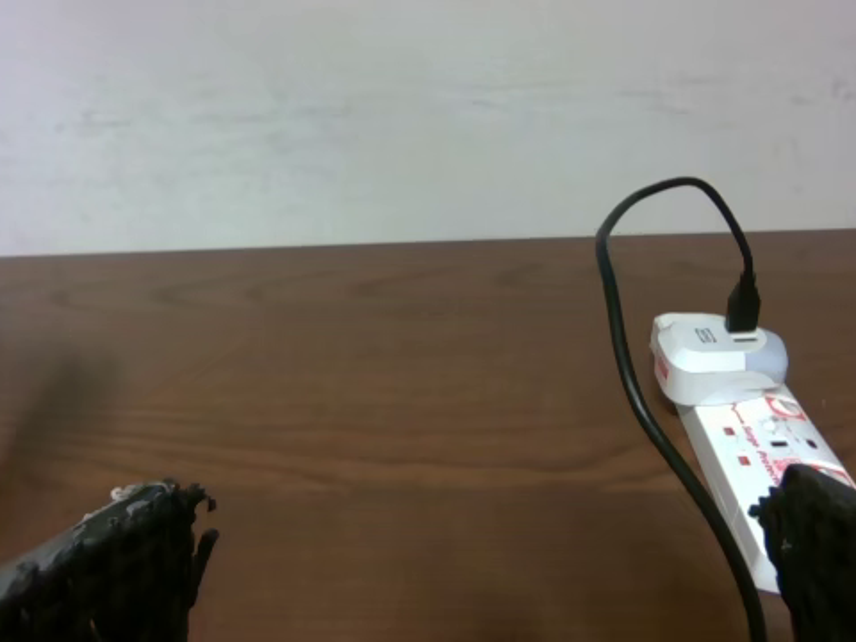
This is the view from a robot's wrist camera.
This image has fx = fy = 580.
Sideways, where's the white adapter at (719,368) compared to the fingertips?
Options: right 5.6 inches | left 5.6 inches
right 5.6 inches

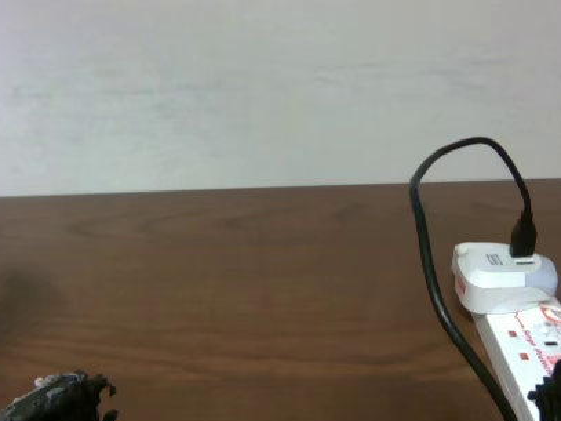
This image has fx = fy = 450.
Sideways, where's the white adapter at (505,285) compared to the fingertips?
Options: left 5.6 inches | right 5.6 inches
right 5.6 inches

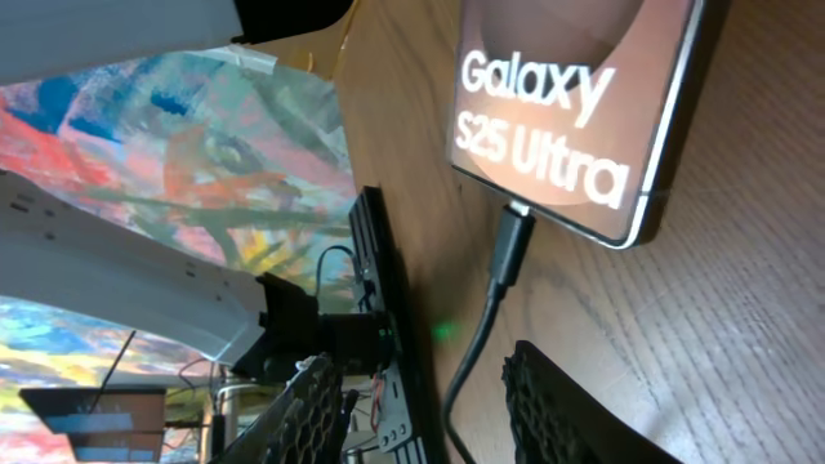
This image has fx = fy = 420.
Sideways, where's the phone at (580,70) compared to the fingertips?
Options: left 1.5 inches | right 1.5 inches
right 1.5 inches

